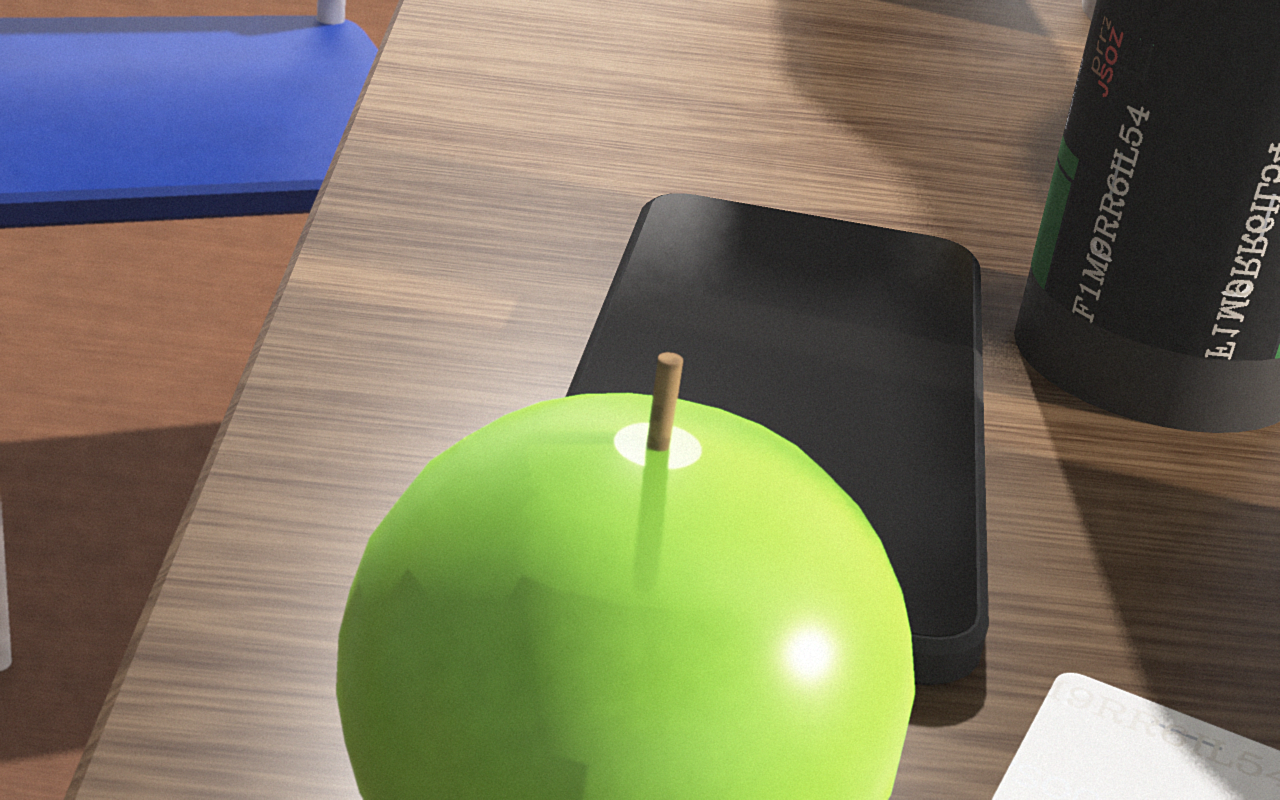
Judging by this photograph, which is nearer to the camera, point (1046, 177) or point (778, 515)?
point (778, 515)

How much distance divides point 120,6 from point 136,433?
1.443 metres

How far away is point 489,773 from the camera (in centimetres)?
17.1

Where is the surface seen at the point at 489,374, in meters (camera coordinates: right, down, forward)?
(-0.026, -0.004, 0.313)

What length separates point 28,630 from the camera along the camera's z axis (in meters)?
1.654

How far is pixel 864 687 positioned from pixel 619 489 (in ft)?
0.103

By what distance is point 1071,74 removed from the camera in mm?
500

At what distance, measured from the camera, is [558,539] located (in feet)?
0.572

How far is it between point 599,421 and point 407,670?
0.108 ft

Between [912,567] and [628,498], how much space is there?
3.71 inches

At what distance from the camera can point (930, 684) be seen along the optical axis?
0.819 feet

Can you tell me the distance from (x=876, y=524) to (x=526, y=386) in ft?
0.234

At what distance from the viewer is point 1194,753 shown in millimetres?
244

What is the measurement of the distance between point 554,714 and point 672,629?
1.4 cm

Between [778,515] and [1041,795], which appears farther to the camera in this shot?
[1041,795]

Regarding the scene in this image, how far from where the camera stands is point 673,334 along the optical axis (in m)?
0.316

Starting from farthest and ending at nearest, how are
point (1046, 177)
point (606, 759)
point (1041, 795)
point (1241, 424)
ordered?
1. point (1046, 177)
2. point (1241, 424)
3. point (1041, 795)
4. point (606, 759)

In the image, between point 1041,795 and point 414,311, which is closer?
point 1041,795

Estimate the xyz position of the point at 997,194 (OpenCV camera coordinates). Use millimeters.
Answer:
(82, -47, 415)

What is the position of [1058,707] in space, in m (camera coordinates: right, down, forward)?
(0.058, 0.042, 0.249)

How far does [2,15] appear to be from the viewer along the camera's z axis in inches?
120.04

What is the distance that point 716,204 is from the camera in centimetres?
36.9

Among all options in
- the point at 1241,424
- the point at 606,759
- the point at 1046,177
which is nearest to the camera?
the point at 606,759
